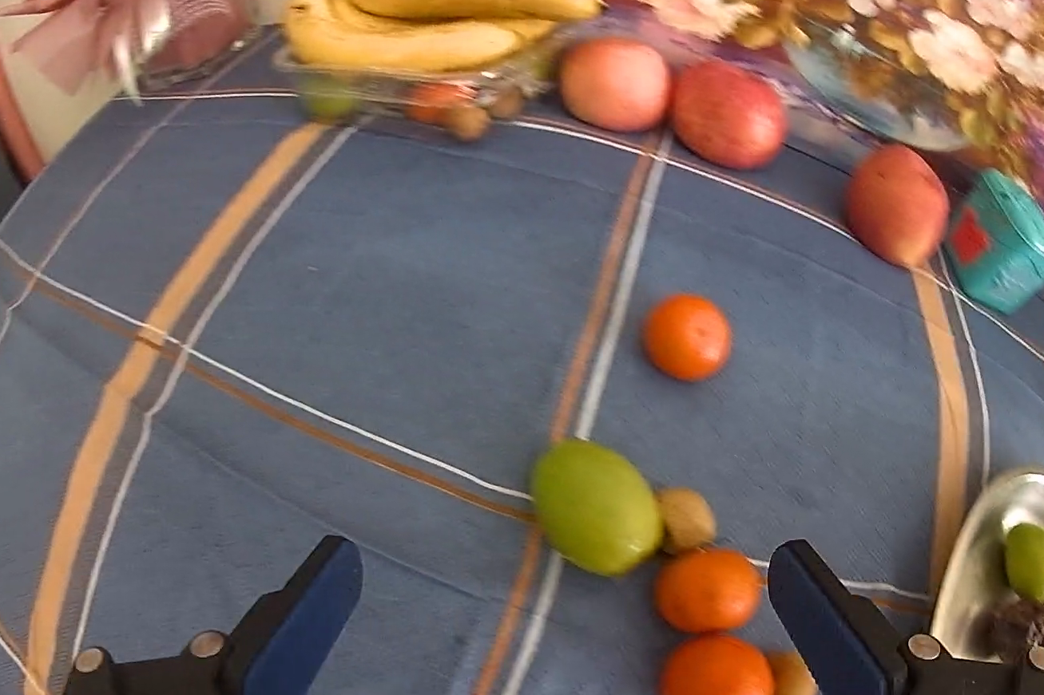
Q: Quick check: width of the green fruit at pixel (x=593, y=506)?
1. 0.02 metres 2. 0.04 metres 3. 0.06 metres
A: 2. 0.04 metres
Q: What is the depth value of the green fruit at pixel (x=593, y=506)?
1. 0.30 metres 2. 0.15 metres 3. 1.16 metres 4. 0.59 metres
A: 2. 0.15 metres
